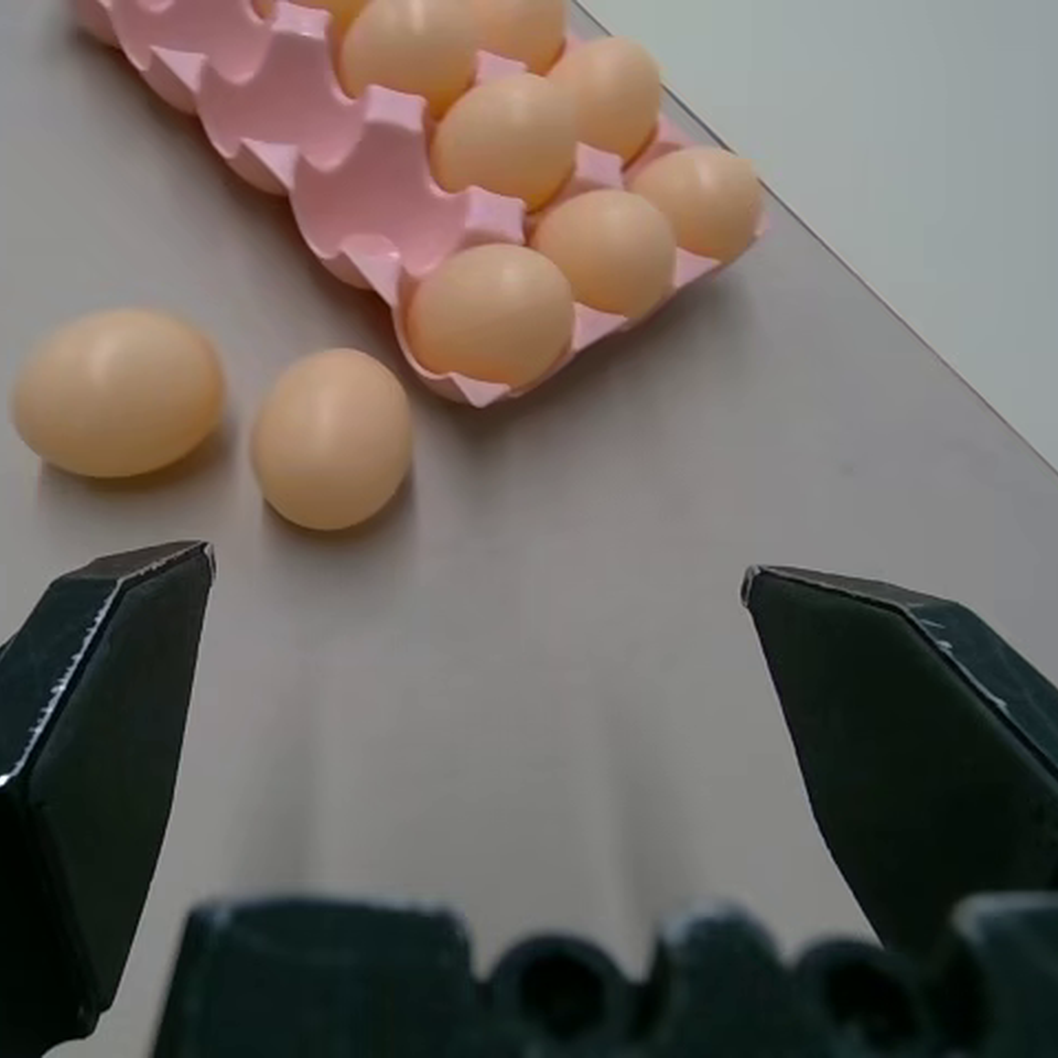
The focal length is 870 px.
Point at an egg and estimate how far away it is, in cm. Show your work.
Location: (117, 395)
Edges: (12, 393), (223, 393)
Size in the image = 223 − 12 = 211 px
Physical size ≈ 4.8 cm
Distance from the camera = focal length × physical size ÷ size in the image = 870 × 4.8 ÷ 211 = 19.8 cm
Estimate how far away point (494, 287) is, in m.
0.228
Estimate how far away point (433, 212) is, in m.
0.263
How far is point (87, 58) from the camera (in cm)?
31.8
